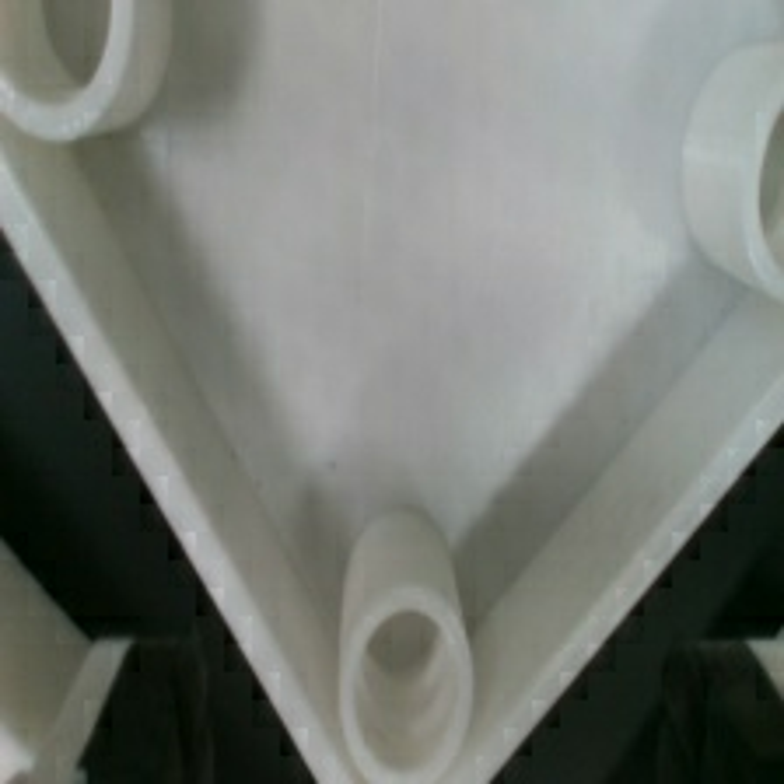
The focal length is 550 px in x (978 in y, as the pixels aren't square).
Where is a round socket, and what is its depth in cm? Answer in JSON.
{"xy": [407, 649], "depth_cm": 16.5}
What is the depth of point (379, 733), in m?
0.161
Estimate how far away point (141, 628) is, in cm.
15.6
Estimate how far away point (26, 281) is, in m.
0.137
